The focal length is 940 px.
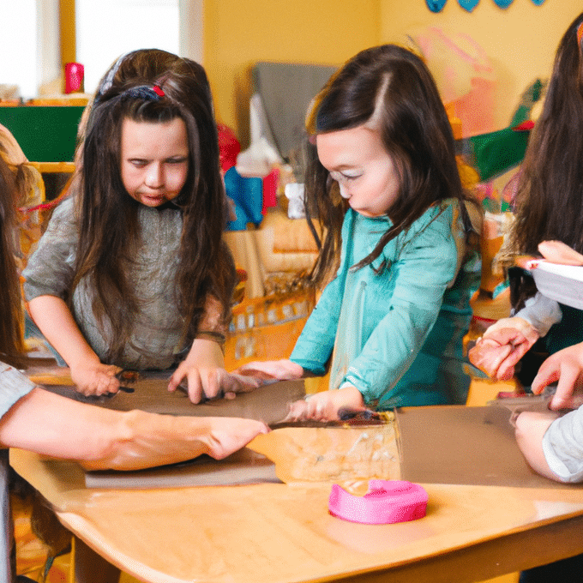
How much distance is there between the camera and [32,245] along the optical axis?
2.04 m

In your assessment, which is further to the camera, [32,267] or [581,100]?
[32,267]

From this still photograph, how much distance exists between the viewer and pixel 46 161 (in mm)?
2714

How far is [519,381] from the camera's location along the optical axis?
1.21 m

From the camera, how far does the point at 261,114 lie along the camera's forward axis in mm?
4582

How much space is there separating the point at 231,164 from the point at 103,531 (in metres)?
3.05

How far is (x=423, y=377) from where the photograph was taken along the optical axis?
1249 millimetres

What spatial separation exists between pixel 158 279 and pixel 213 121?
241 mm

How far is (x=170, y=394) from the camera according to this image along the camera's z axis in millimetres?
1081

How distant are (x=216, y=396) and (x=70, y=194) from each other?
431mm

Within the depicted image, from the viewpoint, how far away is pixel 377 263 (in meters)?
1.22

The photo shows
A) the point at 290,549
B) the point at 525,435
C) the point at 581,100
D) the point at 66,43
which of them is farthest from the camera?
the point at 66,43

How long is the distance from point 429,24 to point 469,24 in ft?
1.09

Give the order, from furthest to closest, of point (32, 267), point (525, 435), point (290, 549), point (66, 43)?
1. point (66, 43)
2. point (32, 267)
3. point (525, 435)
4. point (290, 549)

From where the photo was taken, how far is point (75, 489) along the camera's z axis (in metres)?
0.82

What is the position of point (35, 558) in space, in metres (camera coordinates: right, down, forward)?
(-0.44, 0.46, 1.61)

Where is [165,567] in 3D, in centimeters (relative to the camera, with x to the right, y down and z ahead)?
(-9, 19, 64)

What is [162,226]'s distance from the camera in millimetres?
1360

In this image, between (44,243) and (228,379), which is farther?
(44,243)

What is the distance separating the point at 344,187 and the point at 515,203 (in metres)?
0.24

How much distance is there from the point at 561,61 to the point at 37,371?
2.44ft

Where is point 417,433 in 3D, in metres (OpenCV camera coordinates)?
(0.13, 0.14, 0.95)
